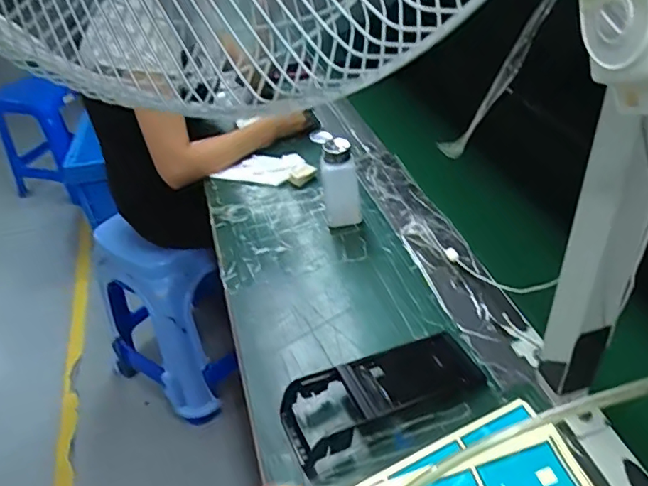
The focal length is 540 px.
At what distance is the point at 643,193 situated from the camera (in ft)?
1.281

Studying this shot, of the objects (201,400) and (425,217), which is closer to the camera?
(425,217)

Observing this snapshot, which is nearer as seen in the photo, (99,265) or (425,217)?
(425,217)

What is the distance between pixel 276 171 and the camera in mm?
1003

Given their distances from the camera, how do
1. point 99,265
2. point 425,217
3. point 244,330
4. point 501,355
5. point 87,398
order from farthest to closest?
point 87,398
point 99,265
point 425,217
point 244,330
point 501,355

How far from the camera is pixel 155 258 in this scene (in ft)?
4.124

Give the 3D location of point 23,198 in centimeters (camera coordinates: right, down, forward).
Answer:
(-128.5, -19.1, 241.3)

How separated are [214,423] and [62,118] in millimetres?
1210

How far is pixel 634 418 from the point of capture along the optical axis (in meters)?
0.500

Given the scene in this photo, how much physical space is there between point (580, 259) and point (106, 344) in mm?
1389

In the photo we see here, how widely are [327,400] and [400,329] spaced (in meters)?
0.126

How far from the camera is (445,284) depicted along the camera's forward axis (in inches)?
28.77

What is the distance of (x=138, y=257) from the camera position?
1.278 m

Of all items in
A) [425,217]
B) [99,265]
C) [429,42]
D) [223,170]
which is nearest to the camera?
[429,42]

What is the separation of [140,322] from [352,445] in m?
1.228

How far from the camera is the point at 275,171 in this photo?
1.009 m

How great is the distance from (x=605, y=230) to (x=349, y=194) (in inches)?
19.20

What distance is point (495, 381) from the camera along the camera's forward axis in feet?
1.927

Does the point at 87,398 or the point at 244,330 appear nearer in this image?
the point at 244,330

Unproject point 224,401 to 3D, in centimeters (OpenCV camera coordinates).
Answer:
(-25.9, 41.7, 143.6)

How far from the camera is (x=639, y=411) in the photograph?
0.499m

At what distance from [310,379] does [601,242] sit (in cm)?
31.7

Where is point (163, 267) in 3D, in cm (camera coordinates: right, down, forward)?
(-36.7, 5.6, 126.2)
